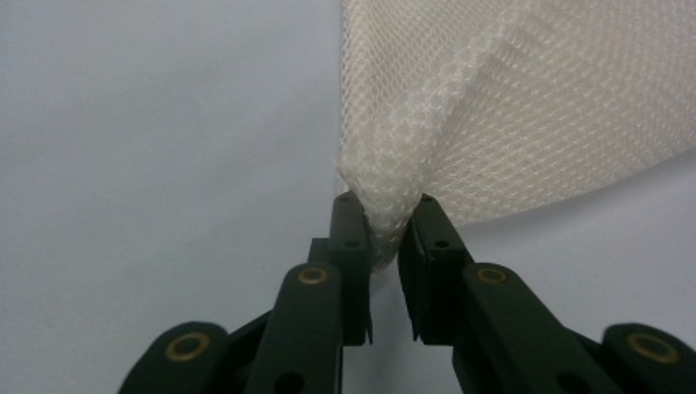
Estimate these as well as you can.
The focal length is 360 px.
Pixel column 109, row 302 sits 4.2 in from the camera.
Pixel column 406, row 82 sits 5.5 in from the camera.
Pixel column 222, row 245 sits 4.6 in from the camera.
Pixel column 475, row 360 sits 2.5 in from the camera.
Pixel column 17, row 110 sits 4.7 in from the camera.
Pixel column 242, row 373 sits 2.3 in from the camera.
